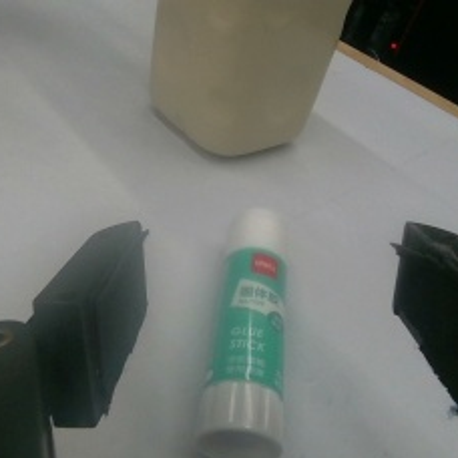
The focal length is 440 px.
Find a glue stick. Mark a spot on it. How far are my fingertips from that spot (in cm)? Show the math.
Where the fingertips would meet: pixel (270, 266), depth ≈ 11.2 cm
Glue stick: pixel (242, 424), depth ≈ 11.9 cm
Forward = object depth − fingertip depth = 11.9 − 11.2 = 0.7 cm
Right of the fingertips ≈ -0.7 cm
Down from the fingertips ≈ 4.4 cm
Distance = √(forward² + right² + down²) = √(0.7² + (-0.7)² + 4.4²) = 4.5 cm
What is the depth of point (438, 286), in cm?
8.6
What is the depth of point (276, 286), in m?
0.155
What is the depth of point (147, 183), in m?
0.221
